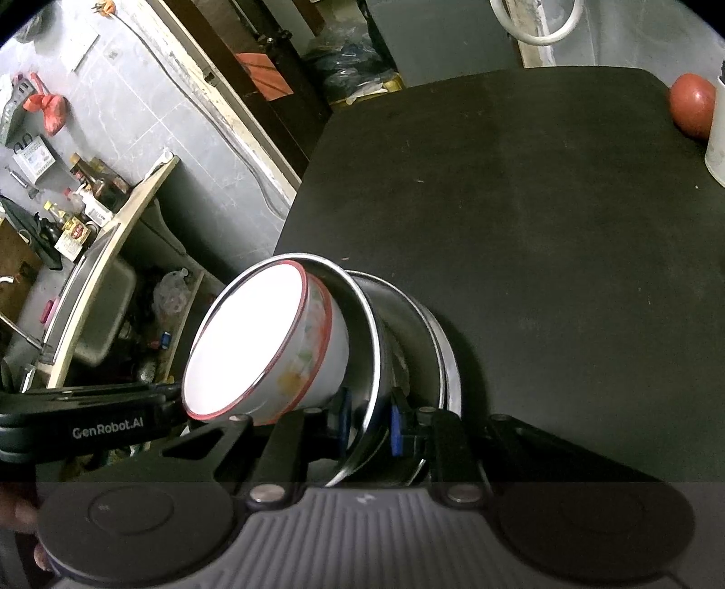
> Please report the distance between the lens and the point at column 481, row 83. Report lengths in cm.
approx. 36.3 cm
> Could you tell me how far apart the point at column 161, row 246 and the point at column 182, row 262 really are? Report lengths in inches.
approx. 4.1 in
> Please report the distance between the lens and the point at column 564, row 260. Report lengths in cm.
approx. 20.4 cm
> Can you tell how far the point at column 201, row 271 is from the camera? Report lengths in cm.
approx. 109.5 cm
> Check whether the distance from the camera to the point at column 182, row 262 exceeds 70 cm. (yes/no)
yes
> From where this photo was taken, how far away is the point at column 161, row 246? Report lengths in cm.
approx. 96.9 cm
